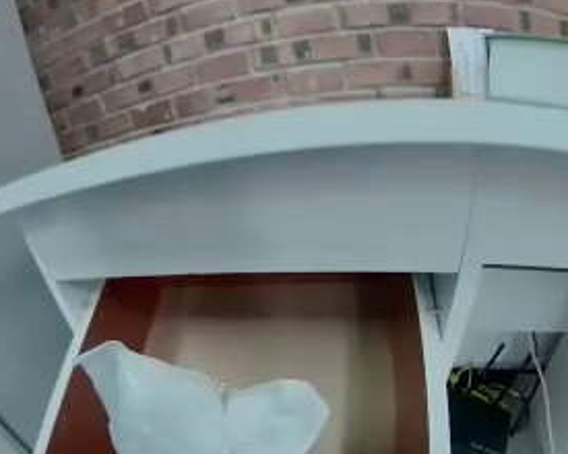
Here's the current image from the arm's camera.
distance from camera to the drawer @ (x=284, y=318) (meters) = 0.323
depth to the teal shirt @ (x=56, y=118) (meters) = not in this picture
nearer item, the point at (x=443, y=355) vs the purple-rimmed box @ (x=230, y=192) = not in the image
